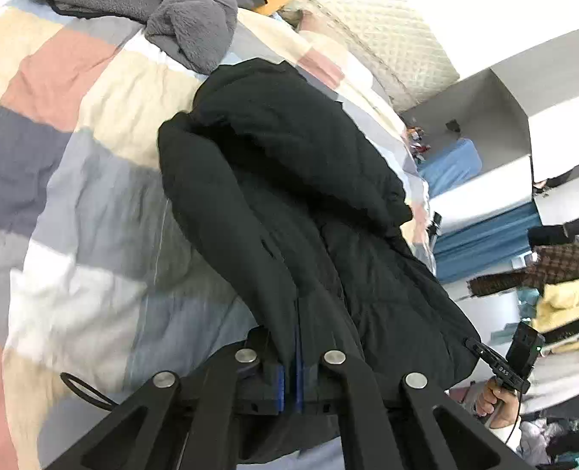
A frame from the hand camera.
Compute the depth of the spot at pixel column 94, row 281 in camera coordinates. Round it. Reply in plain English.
0.2 m from the camera.

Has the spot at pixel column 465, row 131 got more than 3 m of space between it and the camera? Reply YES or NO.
NO

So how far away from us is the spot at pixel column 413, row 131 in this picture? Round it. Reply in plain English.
Maybe 1.4 m.

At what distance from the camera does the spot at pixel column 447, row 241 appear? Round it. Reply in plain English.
That's 2.0 m.

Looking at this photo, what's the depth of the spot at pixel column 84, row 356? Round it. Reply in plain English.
The camera is 0.2 m from the spot at pixel column 84, row 356.

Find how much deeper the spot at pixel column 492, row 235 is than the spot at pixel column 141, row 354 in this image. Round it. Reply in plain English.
Something like 1.4 m.

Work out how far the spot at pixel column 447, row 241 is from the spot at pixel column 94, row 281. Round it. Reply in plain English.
Estimated: 2.3 m.

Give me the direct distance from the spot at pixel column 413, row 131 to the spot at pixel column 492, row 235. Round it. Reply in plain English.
Approximately 1.1 m.

